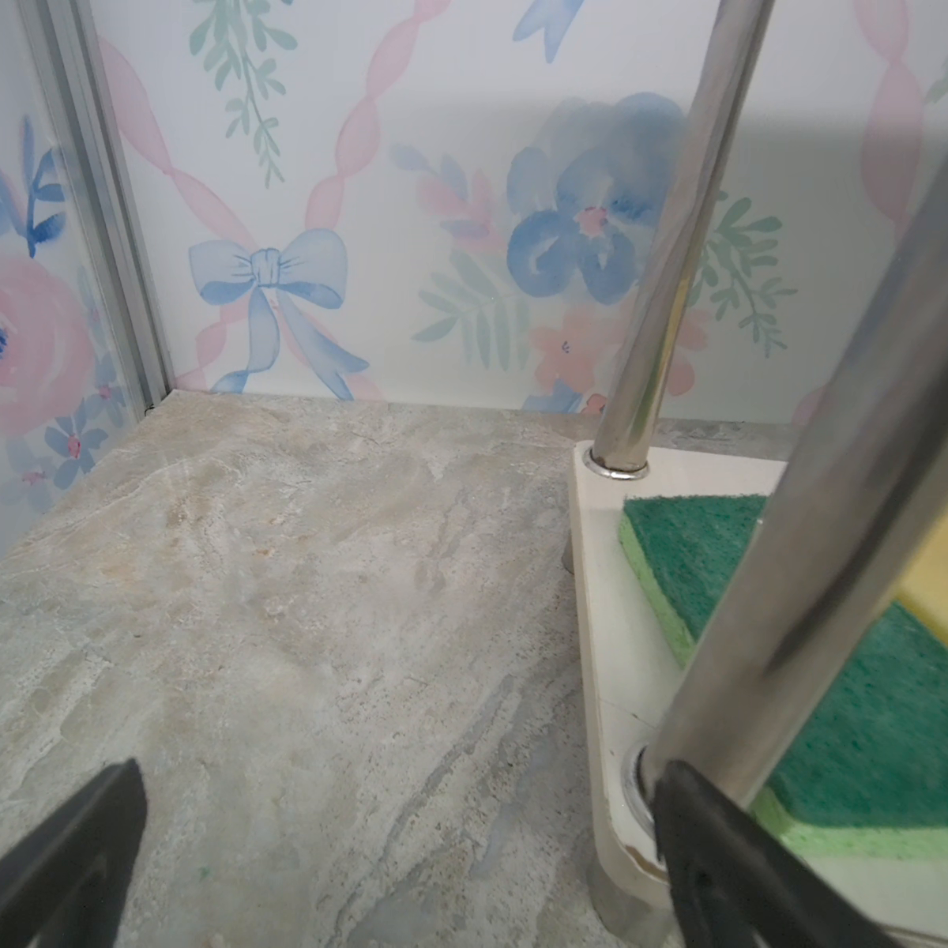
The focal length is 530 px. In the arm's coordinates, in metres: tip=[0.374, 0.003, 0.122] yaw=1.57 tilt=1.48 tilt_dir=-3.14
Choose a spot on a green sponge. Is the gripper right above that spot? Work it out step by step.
Green sponge: at (912, 772)
Going straight down, the gripper lands: below the picture
Error right in the picture ≈ 0.122 m
Error up in the picture ≈ 0.019 m
Picture right, in the arm's axes = (cos(yaw), sin(yaw)) = (cos(1.57), sin(1.57)) = (0.001, 1.000)
Picture up, in the arm's axes = (-sin(yaw), cos(yaw)) = (-1.000, 0.001)
Move = error right × picture right + error up × picture up = 0.122 × (0.001, 1.000) + 0.019 × (-1.000, 0.001) = (-0.019, 0.122) m
New position = tip + move = (0.374, 0.003) + (-0.019, 0.122) = (0.355, 0.125) m
Distance to move = √((-0.019)² + 0.122²) = 0.123 m
Lined up (within 0.02 m)? 0.123 ≥ 0.02, so no
